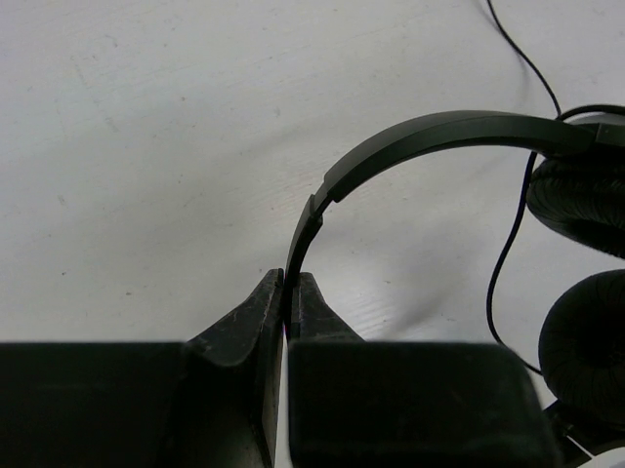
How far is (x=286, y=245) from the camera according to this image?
0.924 feet

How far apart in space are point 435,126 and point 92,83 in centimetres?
26.7

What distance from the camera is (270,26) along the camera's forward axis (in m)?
0.288

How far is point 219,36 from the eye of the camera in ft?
0.932

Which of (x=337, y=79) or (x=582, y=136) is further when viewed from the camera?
(x=337, y=79)

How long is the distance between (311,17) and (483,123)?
23.6 centimetres

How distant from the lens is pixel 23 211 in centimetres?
26.7

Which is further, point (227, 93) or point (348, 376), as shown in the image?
point (227, 93)

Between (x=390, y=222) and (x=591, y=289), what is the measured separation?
14.0 cm

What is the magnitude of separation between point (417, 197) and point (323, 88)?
10.9 centimetres

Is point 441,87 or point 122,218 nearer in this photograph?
point 122,218

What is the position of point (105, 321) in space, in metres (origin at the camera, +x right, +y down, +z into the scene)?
(-0.141, 0.059, 0.269)

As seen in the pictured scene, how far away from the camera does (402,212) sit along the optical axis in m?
0.290

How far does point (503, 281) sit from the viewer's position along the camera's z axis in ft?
0.964

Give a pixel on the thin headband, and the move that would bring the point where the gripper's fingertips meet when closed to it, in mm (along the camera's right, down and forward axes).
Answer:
(438, 129), offset (43, -47, -43)

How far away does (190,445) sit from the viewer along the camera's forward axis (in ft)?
0.139

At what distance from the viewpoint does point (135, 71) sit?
0.911 feet

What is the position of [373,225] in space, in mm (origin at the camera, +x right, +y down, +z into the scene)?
(51, -9, 288)
